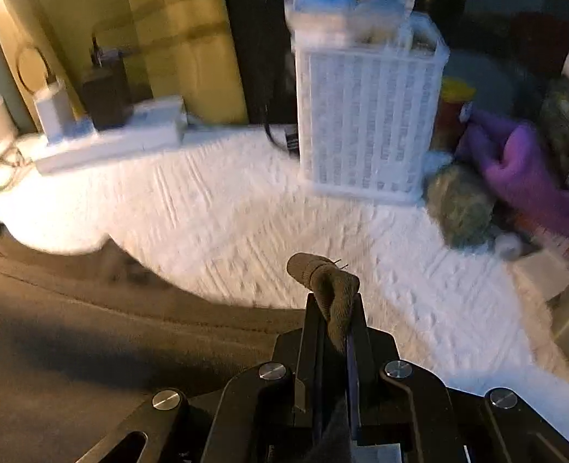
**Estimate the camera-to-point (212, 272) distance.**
21.1cm

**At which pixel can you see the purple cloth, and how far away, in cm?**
(527, 168), 17.0cm

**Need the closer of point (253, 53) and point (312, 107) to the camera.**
point (312, 107)

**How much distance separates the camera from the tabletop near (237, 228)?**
23.7cm

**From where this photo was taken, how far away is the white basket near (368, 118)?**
20.3cm

